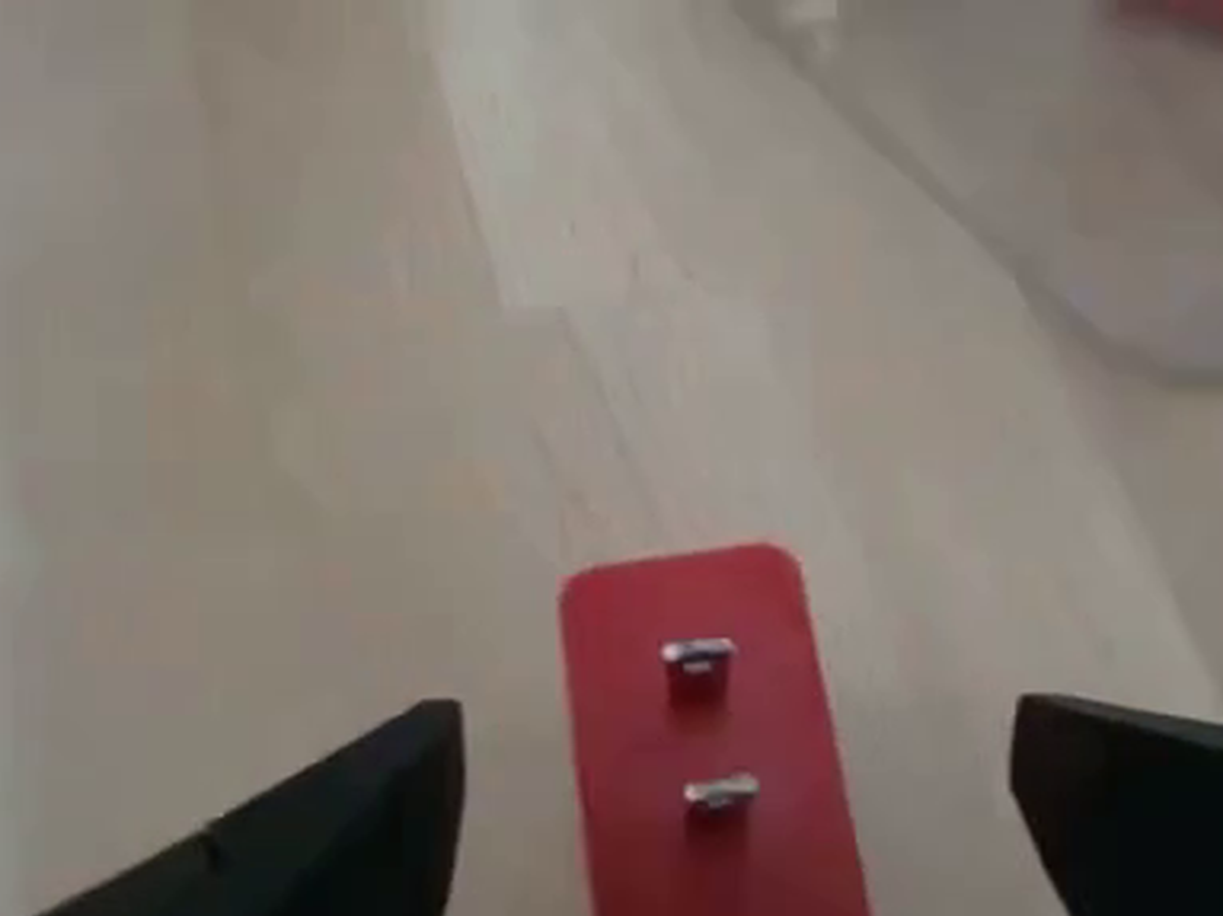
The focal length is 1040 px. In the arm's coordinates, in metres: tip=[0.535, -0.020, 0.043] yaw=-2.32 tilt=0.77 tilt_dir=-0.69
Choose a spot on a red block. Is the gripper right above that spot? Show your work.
Red block: at (710, 767)
Going straight down, the gripper lands at: (757, 750)
Error right in the picture ≈ -0.006 m
Error up in the picture ≈ -0.003 m
Picture right, in the arm's axes = (cos(yaw), sin(yaw)) = (cos(-2.32), sin(-2.32)) = (-0.681, -0.732)
Picture up, in the arm's axes = (-sin(yaw), cos(yaw)) = (0.732, -0.681)
Move = error right * picture right + error up * picture up = -0.006 * (-0.681, -0.732) + (-0.003) * (0.732, -0.681) = (0.002, 0.006) m
Target = tip + move = (0.535, -0.020) + (0.002, 0.006) = (0.537, -0.014) m
Distance to move = sqrt(0.002^2 + 0.006^2) = 0.006 m
Lined up (within 0.02 m)? 0.006 < 0.02, so yes
